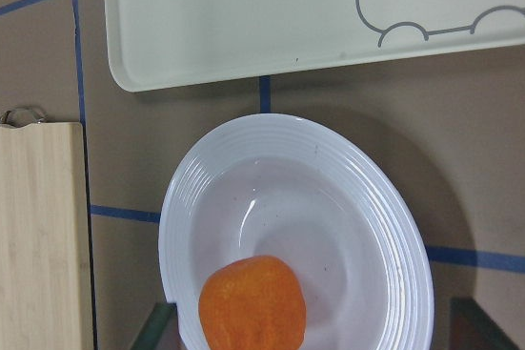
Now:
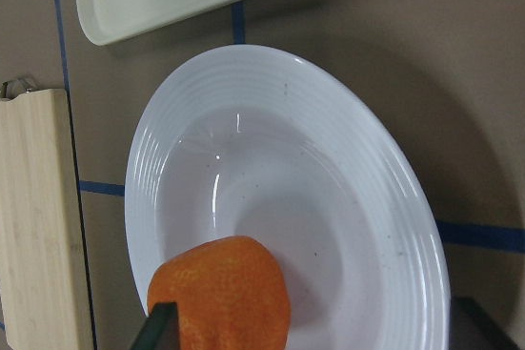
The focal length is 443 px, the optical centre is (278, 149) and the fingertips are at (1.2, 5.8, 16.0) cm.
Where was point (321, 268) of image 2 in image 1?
[329, 280]
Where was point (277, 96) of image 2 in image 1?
[308, 153]
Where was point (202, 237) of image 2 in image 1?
[226, 256]
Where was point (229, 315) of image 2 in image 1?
[270, 315]
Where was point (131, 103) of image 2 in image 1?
[156, 142]
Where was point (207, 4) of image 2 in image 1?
[239, 73]
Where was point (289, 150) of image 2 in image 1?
[307, 189]
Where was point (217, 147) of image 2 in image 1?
[245, 184]
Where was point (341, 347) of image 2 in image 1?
[345, 341]
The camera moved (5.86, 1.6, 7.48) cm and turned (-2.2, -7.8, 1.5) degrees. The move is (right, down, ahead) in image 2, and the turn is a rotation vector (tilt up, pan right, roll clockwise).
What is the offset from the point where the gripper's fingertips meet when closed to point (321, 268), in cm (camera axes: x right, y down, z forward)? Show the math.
Match in image 1: (329, 280)
Lens distortion: small
Without the rotation = (329, 280) rotated by (2.2, 7.8, -1.5) degrees = (394, 263)
Shift in x = 394 − 321 = 73 px
Pixels from centre = 394 − 278 = 116 px
Depth = (focal length × move right − pixels from centre × move ahead) / shift = (443 × 5.86 − 116 × 7.48) / 73 = (2595.98 − 867.68) / 73 = 1728.3 / 73 = 23.7 cm
Right of the camera = (x − centre x) × depth / focal length = (321 − 278) × 23.7 / 443 = 2.3 cm
Down from the camera = (y − centre y) × depth / focal length = (268 − 149) × 23.7 / 443 = 6.4 cm
From the fingertips = (right, down, depth) − fingertips = (2.3, 6.4, 23.7) − (1.2, 5.8, 16.0) = (1.1, 0.6, 7.7) cm
Would the fingertips close on that exact spot? no
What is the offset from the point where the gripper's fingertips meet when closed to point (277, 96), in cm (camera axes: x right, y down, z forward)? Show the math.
Match in image 1: (308, 153)
Lens distortion: small
Without the rotation = (308, 153) rotated by (2.2, 7.8, -1.5) degrees = (369, 134)
Shift in x = 369 − 277 = 92 px
Pixels from centre = 369 − 278 = 91 px
Depth = (focal length × move right − pixels from centre × move ahead) / shift = (443 × 5.86 − 91 × 7.48) / 92 = (2595.98 − 680.68) / 92 = 1915.3 / 92 = 20.8 cm
Right of the camera = (x − centre x) × depth / focal length = (277 − 278) × 20.8 / 443 = 0.0 cm
Down from the camera = (y − centre y) × depth / focal length = (96 − 149) × 20.8 / 443 = -2.5 cm
From the fingertips = (right, down, depth) − fingertips = (0.0, -2.5, 20.8) − (1.2, 5.8, 16.0) = (-1.2, -8.3, 4.8) cm
Would the fingertips close on that exact spot? no
